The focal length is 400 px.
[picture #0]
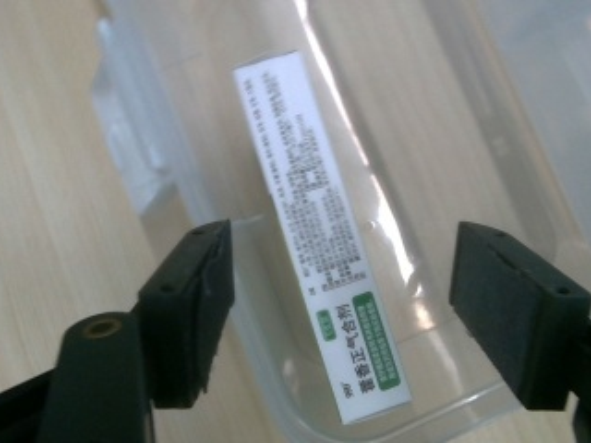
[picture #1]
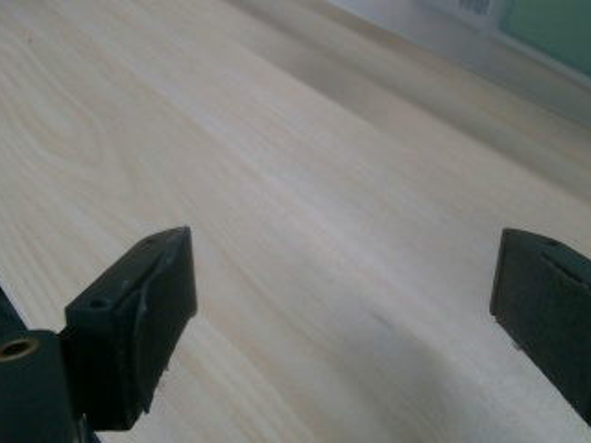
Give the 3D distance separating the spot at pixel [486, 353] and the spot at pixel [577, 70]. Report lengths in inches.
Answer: about 5.5 inches
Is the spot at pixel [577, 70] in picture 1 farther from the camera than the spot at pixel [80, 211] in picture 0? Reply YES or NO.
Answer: NO
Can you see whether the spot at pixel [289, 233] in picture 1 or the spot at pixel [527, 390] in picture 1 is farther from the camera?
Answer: the spot at pixel [289, 233] in picture 1
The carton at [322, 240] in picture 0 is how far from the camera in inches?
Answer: about 5.9 inches
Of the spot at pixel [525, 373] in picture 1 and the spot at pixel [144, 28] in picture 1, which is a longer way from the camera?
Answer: the spot at pixel [144, 28] in picture 1
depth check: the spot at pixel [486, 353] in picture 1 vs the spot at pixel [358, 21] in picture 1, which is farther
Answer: the spot at pixel [358, 21] in picture 1
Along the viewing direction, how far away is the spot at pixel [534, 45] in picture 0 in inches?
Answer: about 9.9 inches
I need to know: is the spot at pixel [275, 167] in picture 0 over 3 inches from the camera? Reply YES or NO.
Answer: YES
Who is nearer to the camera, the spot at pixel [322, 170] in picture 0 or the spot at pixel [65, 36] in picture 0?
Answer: the spot at pixel [322, 170] in picture 0
